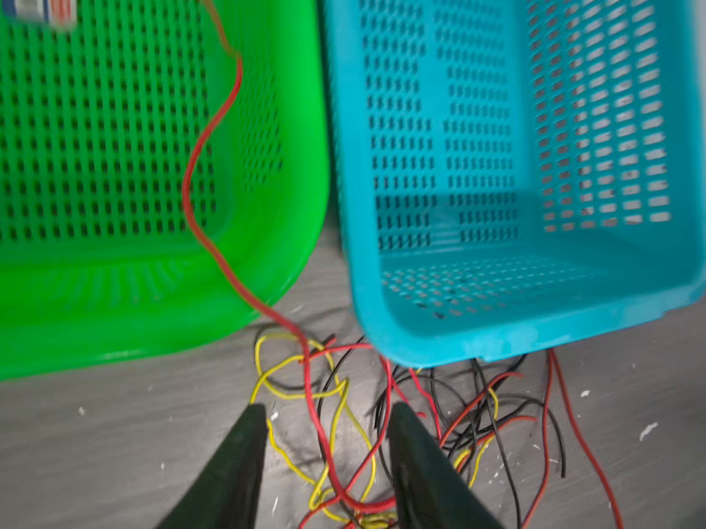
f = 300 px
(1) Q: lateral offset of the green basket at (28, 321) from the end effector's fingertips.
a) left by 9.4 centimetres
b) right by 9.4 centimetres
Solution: a
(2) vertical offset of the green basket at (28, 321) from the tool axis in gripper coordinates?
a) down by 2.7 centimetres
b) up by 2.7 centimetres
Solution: b
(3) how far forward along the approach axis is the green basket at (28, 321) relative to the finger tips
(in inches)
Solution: 0.5 inches
